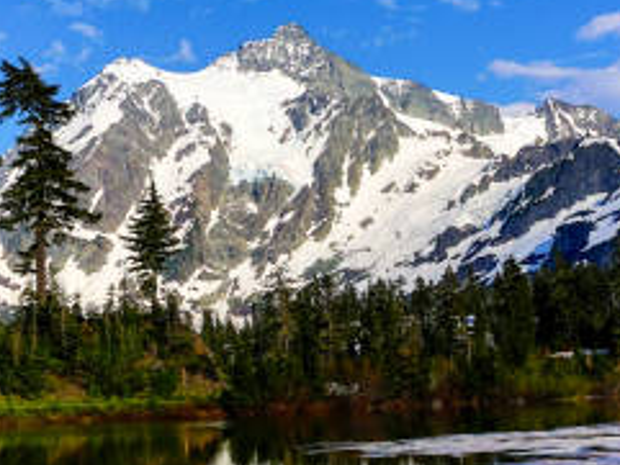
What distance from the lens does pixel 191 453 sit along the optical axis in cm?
3851

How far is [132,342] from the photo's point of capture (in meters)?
72.7

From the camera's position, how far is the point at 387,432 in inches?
1960

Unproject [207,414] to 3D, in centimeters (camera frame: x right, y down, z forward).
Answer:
(-721, 1290, 7139)

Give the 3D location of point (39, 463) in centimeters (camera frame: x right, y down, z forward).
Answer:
(-898, 776, 3411)

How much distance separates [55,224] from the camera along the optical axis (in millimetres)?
71257

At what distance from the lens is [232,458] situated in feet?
118

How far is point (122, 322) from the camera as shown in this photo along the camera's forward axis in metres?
76.9

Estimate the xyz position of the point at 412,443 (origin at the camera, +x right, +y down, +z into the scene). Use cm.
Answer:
(417, 855, 4038)

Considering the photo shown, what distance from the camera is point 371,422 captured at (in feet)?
207

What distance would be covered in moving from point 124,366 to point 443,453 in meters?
40.8

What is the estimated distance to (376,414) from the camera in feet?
249

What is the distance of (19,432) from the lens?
5222 cm
